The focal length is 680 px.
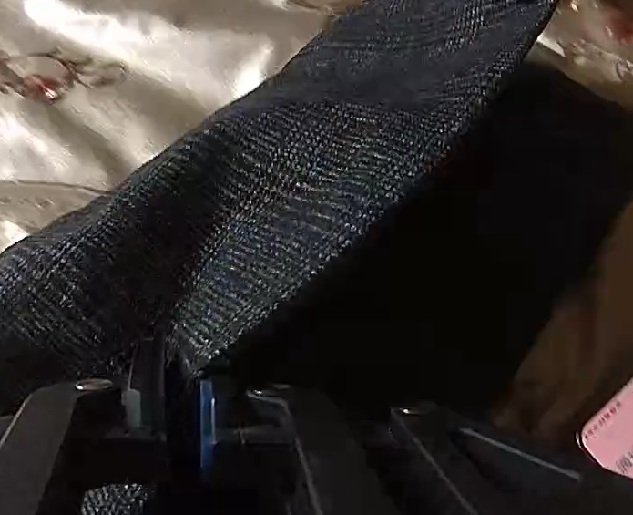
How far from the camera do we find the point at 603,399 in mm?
226

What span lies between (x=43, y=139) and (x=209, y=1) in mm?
126

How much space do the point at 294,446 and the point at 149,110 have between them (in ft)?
0.832

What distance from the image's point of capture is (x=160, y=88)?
0.323m

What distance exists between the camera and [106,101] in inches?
12.51

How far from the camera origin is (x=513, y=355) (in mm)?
234

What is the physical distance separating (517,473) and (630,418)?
6.48 inches

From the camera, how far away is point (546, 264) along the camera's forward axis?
0.252 m

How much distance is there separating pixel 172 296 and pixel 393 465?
0.079 meters

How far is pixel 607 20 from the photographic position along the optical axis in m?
0.301

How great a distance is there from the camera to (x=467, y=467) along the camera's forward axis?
0.270ft

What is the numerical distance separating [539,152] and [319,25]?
0.132m

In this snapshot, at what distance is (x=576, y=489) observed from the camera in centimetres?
7.5

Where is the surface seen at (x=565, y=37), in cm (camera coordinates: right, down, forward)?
(12.5, -10.2, 30.5)

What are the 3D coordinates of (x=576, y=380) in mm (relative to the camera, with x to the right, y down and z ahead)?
(95, 45, 230)

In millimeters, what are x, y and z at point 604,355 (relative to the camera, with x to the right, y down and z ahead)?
(107, 37, 234)

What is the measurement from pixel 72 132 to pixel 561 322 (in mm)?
232

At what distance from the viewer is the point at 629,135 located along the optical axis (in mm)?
277
